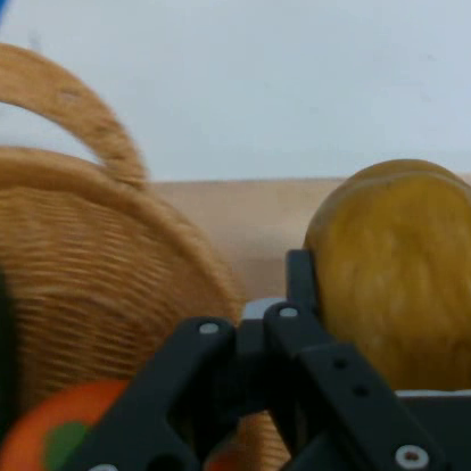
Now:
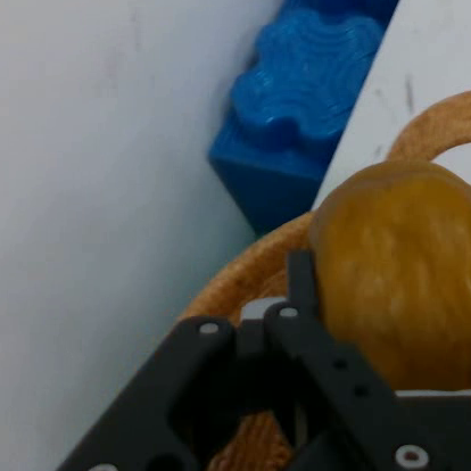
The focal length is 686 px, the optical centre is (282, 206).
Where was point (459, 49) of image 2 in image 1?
[88, 1]
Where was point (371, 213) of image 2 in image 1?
moved
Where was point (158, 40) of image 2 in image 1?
out of view
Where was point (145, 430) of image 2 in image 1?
on the gripper
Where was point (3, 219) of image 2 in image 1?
out of view
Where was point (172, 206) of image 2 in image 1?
out of view
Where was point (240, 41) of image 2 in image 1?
out of view
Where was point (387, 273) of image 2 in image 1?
moved
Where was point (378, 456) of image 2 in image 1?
on the gripper
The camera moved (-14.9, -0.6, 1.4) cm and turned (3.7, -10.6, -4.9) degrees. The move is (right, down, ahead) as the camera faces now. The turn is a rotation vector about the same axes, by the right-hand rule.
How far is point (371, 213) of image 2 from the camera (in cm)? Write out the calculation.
Same point in image 1: it moved, so can't triangulate
Estimated depth ≈ 17.0 cm
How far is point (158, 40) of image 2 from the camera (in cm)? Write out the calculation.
Same point in image 1: out of view, so can't triangulate
Estimated depth ≈ 50.9 cm
